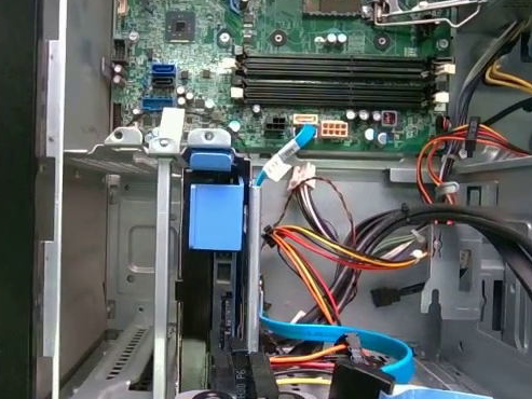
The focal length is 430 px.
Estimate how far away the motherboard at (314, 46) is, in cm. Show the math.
True size ~ 24.0 cm
Opposite edges: (115, 45), (451, 47)
Apparent size = sqrt((451 - 115)**2 + (47 - 45)**2) = 336 px
Depth = focal length * true size / apparent size = 430 * 24.0 / 336 = 30.7 cm
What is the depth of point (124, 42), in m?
0.300
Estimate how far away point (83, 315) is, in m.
0.257
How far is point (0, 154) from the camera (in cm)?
15.4
